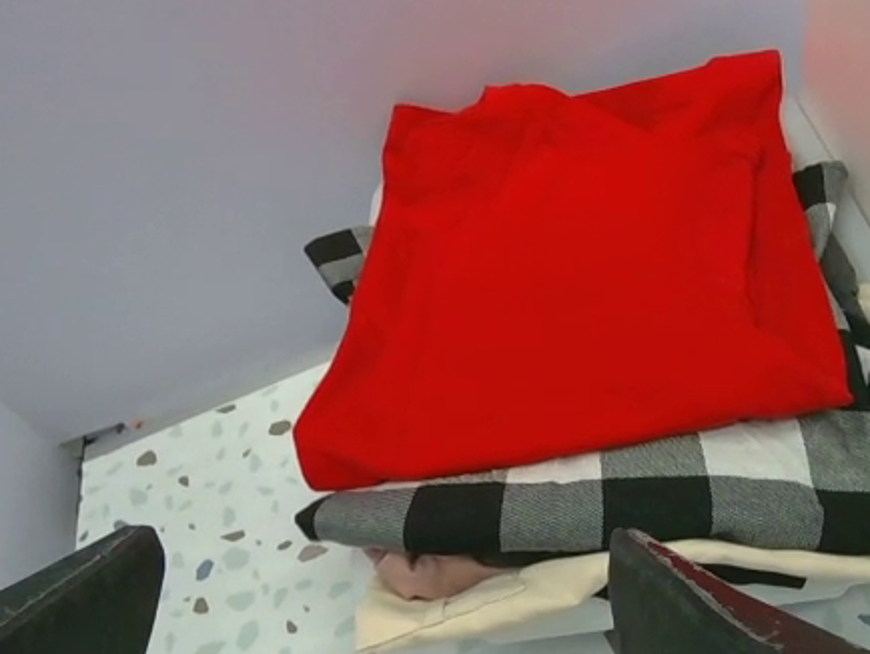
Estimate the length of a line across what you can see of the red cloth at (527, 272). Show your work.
Actual size: about 23.5 cm
Opposite edges: (353, 304), (805, 223)
Size in pixels = sqrt((805 - 353)^2 + (304 - 223)^2) = 459 px
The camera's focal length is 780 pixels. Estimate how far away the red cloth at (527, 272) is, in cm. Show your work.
Distance from the camera = focal length * actual size / size in pixels = 780 * 23.5 / 459 = 39.9 cm
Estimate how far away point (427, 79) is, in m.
0.500
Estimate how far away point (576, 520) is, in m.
0.304
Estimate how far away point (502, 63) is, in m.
0.500
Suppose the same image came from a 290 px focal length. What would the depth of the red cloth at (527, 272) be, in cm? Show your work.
Distance from the camera = focal length * actual size / size in pixels = 290 * 23.5 / 459 = 14.8 cm
